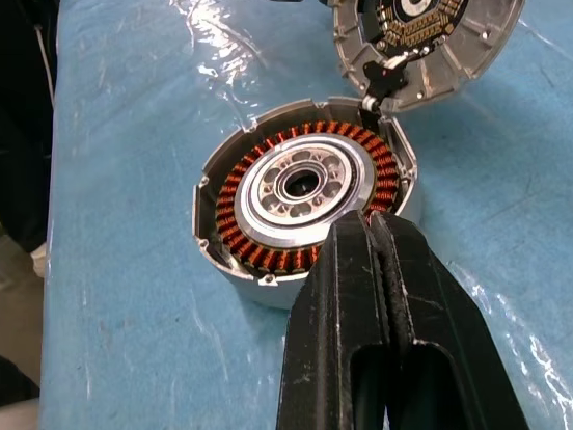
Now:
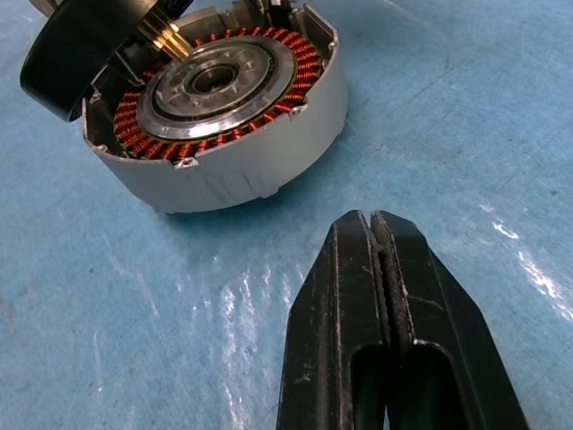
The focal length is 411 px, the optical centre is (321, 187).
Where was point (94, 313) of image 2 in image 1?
[175, 362]
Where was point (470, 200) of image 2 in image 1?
[526, 344]
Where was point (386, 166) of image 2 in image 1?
hidden
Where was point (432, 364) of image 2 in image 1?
on the gripper
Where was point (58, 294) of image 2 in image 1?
[148, 335]
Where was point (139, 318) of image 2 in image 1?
[211, 379]
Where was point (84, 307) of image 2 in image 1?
[167, 354]
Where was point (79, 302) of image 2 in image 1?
[163, 348]
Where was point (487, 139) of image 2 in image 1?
[554, 282]
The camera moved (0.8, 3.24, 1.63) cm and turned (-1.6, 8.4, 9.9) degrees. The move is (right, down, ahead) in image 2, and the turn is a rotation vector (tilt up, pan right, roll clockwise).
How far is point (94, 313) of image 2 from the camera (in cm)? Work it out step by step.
Same point in image 1: (175, 362)
Lens distortion: small
Without the rotation = (175, 362) rotated by (1.6, -8.4, -9.9) degrees = (140, 387)
Parallax in y = 387 − 313 = 74 px
Pixels from centre = 387 − 187 = 200 px
Depth = (focal length × move down − pixels from centre × move ahead) / parallax = (411 × 3.24 − 200 × 1.63) / 74 = (1331.64 − 326) / 74 = 1005.64 / 74 = 13.6 cm
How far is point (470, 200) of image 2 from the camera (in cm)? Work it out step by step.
Same point in image 1: (526, 344)
Lens distortion: small
Without the rotation = (526, 344) rotated by (1.6, -8.4, -9.9) degrees = (475, 292)
Parallax in y = 292 − 200 = 92 px
Pixels from centre = 292 − 187 = 105 px
Depth = (focal length × move down − pixels from centre × move ahead) / parallax = (411 × 3.24 − 105 × 1.63) / 92 = (1331.64 − 171.15) / 92 = 1160.49 / 92 = 12.6 cm
